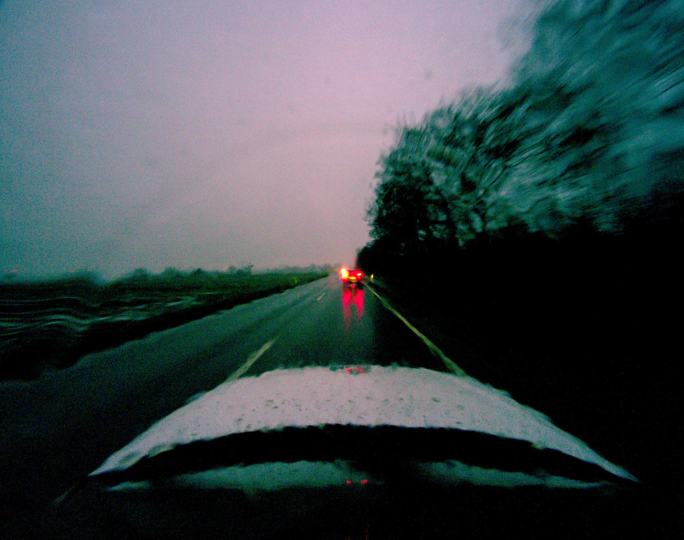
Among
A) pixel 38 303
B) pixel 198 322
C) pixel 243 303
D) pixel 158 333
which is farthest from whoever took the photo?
pixel 38 303

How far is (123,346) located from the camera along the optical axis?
5.90 m

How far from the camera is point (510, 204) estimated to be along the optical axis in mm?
12498

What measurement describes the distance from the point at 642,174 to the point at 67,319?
92.7ft

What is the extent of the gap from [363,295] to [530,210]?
41.4 ft

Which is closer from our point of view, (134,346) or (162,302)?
(134,346)

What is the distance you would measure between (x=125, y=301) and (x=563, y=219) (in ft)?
116

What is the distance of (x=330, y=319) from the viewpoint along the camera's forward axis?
25.6ft

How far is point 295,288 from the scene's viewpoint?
2841 cm

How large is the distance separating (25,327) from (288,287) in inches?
667

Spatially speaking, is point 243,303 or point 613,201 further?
point 243,303

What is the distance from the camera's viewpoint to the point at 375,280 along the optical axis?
28.6 meters

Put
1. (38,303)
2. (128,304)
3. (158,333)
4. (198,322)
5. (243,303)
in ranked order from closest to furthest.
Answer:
(158,333)
(198,322)
(243,303)
(128,304)
(38,303)

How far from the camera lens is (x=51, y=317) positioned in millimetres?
17978

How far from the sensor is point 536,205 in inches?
400

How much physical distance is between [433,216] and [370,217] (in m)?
5.49

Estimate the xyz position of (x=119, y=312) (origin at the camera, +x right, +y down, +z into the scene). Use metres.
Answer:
(-16.63, 3.22, 18.76)

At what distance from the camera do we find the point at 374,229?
36235mm

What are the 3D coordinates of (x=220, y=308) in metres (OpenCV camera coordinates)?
(-6.15, 1.94, 12.43)

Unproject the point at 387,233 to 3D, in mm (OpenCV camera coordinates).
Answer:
(5064, -4265, 31872)

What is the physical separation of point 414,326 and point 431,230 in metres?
20.1

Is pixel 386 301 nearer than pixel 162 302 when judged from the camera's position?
Yes

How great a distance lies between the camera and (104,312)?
19756 mm
